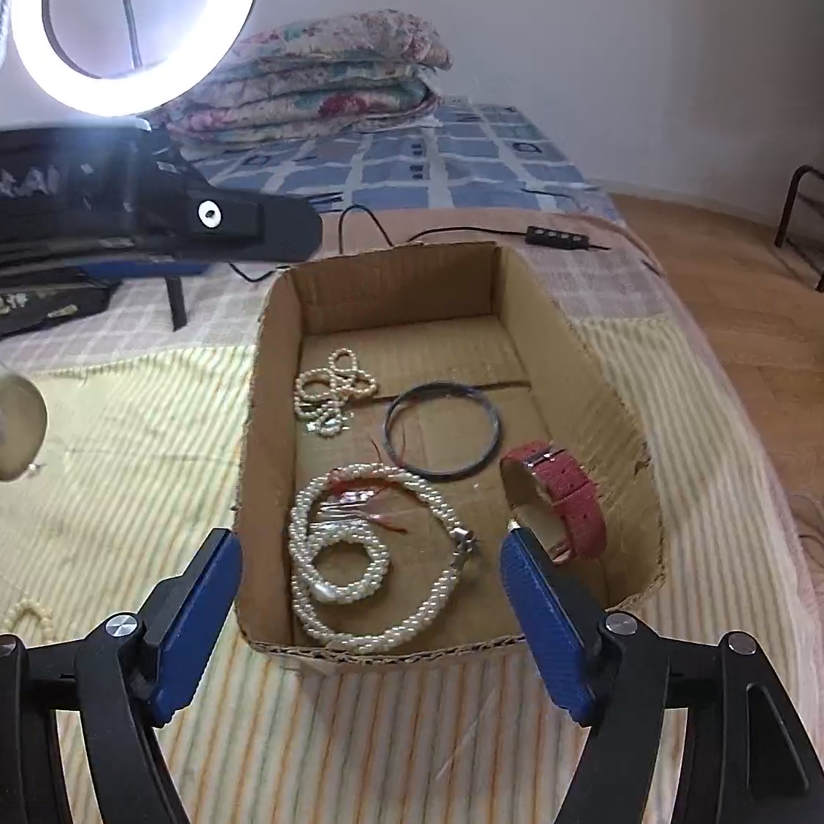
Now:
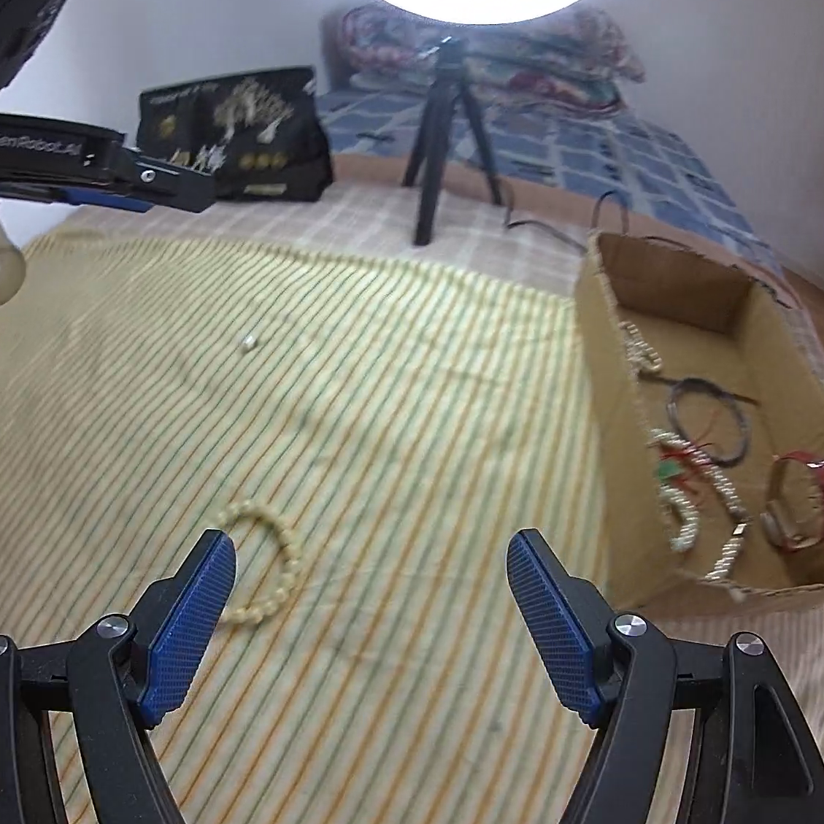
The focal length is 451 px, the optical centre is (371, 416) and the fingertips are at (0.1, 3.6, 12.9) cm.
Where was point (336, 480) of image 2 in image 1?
[76, 574]
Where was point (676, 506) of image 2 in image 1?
[365, 546]
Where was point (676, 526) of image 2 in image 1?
[359, 572]
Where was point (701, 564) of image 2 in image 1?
[400, 609]
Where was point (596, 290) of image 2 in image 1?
[268, 339]
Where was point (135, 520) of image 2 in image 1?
out of view
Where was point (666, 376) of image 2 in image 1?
[386, 394]
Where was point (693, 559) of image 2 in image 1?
[387, 604]
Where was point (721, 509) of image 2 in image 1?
[441, 534]
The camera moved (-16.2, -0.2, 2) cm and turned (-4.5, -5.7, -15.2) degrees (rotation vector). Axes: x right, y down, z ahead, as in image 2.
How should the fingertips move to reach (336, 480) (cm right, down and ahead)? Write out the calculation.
In image 1: (76, 574)
Lens distortion: too large to triangulate
Depth by eye: about 23.0 cm
Right of the camera = (x - centre x) * depth / focal length = (336 - 371) * 23.0 / 451 = -1.8 cm
Down from the camera = (y - centre y) * depth / focal length = (480 - 416) * 23.0 / 451 = 3.3 cm
From the fingertips = (right, down, depth) - fingertips = (-1.8, 3.3, 23.0) - (0.1, 3.6, 12.9) = (-1.9, -0.3, 10.1) cm
Is that point where the fingertips would close? no
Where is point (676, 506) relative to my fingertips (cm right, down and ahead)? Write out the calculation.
In image 1: (365, 546)
Lens distortion: too large to triangulate
Depth by eye: about 19.8 cm
Right of the camera: about 16.4 cm
Down from the camera: about 4.9 cm
From the fingertips = (right, down, depth) - fingertips = (16.4, 4.9, 19.8) - (0.1, 3.6, 12.9) = (16.3, 1.3, 6.9) cm
Is that point where the fingertips would close? no
